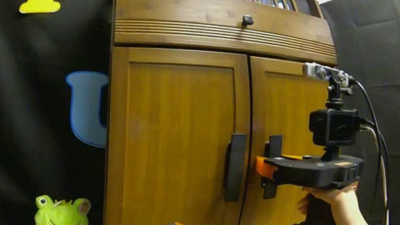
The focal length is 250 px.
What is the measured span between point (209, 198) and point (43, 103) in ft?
2.329

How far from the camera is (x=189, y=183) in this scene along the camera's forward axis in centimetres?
46.8

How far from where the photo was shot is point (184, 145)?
0.466 m

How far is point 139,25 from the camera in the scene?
45.3cm

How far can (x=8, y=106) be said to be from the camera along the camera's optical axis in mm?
692

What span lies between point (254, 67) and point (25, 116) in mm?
800

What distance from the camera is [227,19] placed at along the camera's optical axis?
0.506 m

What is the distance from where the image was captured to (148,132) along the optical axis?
44.5cm

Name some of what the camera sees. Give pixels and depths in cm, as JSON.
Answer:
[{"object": "wooden shoe cabinet", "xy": [217, 27], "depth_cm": 49.6}, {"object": "knob", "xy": [247, 20], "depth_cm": 50.6}]

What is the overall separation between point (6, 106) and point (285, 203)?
982 millimetres

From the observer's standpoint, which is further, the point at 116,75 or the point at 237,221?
the point at 237,221

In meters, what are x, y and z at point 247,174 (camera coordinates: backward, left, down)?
(-0.506, -0.109, 0.146)

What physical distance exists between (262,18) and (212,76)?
219 millimetres

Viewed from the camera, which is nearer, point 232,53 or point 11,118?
point 232,53

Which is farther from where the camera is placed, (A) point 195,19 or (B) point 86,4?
(B) point 86,4

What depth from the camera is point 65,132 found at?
2.625 ft

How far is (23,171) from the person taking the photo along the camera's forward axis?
721mm

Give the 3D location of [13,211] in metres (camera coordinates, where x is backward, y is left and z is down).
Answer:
(-0.692, 0.709, 0.476)
